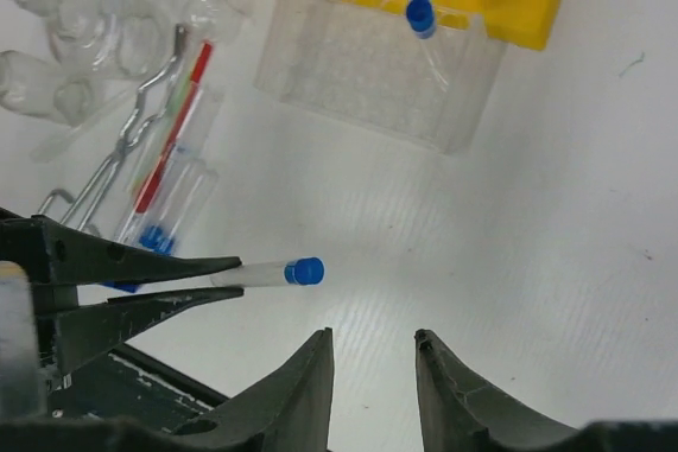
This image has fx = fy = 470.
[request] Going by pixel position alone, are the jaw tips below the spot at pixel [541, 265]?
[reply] Yes.
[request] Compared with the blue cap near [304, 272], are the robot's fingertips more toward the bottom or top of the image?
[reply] Bottom.
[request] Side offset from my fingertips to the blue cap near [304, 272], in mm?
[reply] Left by 33 mm.
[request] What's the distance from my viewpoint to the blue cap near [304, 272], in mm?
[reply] 215 mm.
